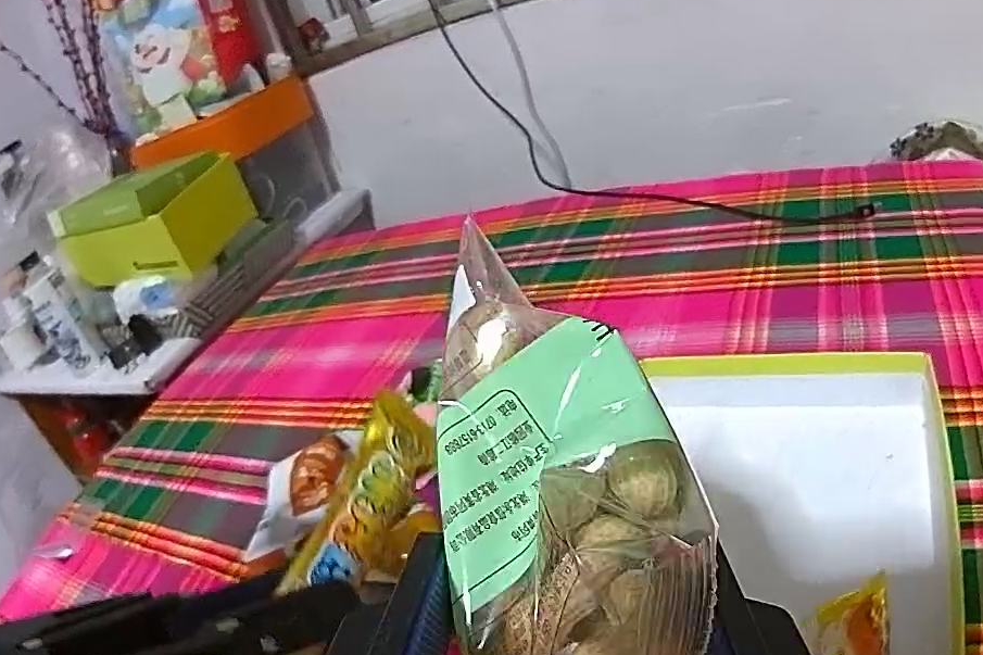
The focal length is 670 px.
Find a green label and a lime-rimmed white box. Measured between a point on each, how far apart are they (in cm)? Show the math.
Green label: at (572, 398), depth ≈ 12.4 cm
Lime-rimmed white box: at (820, 457), depth ≈ 29.8 cm
Offset across the image ≈ 12.5 cm
Depth offset = 29.8 − 12.4 = 17.4 cm
Distance = √(offset across the image² + depth offset²) = √(12.5² + 17.4²) = 21.4 cm
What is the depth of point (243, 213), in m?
0.773
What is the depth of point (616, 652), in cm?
10.4
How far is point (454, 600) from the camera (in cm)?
11.0
